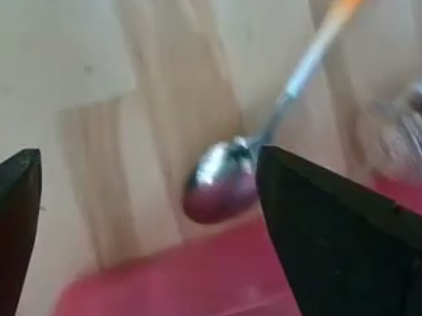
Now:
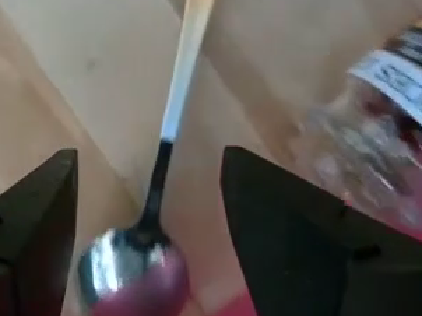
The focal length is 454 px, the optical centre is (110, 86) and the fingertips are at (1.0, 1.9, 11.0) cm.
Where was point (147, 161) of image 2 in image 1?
[263, 107]
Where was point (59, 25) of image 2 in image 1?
[238, 3]
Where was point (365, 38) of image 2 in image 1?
[417, 67]
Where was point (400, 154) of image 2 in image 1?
out of view
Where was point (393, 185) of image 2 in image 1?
out of view
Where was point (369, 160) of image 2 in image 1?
[412, 134]
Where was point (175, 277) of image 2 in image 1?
[250, 186]
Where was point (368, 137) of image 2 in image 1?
[415, 122]
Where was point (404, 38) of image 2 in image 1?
out of view
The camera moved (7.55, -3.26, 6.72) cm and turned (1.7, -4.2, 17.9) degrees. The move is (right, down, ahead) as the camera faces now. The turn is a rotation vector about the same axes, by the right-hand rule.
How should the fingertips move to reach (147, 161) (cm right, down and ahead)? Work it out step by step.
Same point in image 1: (263, 107)
Lens distortion: small
With the camera's turn undone = (263, 107) rotated by (-1.7, 4.2, -17.9) degrees = (302, 66)
Shift in x = 302 - 147 = 155 px
Pixels from centre = 302 - 110 = 192 px
Depth = (focal length * move right - pixels from centre * move ahead) / shift = (454 * 7.55 - 192 * 6.72) / 155 = (3427.7 - 1290.24) / 155 = 2137.46 / 155 = 13.8 cm
Right of the camera = (x - centre x) * depth / focal length = (147 - 110) * 13.8 / 454 = 1.1 cm
Down from the camera = (y - centre y) * depth / focal length = (161 - 86) * 13.8 / 454 = 2.3 cm
From the fingertips = (right, down, depth) - fingertips = (1.1, 2.3, 13.8) - (1.0, 1.9, 11.0) = (0.1, 0.4, 2.8) cm
If I closed now, would that point be between the fingertips? no
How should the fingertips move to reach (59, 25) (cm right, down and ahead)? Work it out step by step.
Same point in image 1: (238, 3)
Lens distortion: small
With the camera's turn undone = (238, 3) rotated by (-1.7, 4.2, -17.9) degrees = (243, -26)
Shift in x = 243 - 59 = 184 px
Pixels from centre = 243 - 110 = 133 px
Depth = (focal length * move right - pixels from centre * move ahead) / shift = (454 * 7.55 - 133 * 6.72) / 184 = (3427.7 - 893.76) / 184 = 2533.94 / 184 = 13.8 cm
Right of the camera = (x - centre x) * depth / focal length = (59 - 110) * 13.8 / 454 = -1.6 cm
Down from the camera = (y - centre y) * depth / focal length = (25 - 86) * 13.8 / 454 = -1.9 cm
From the fingertips = (right, down, depth) - fingertips = (-1.6, -1.9, 13.8) - (1.0, 1.9, 11.0) = (-2.6, -3.8, 2.8) cm
If I closed now, would that point be between the fingertips? no
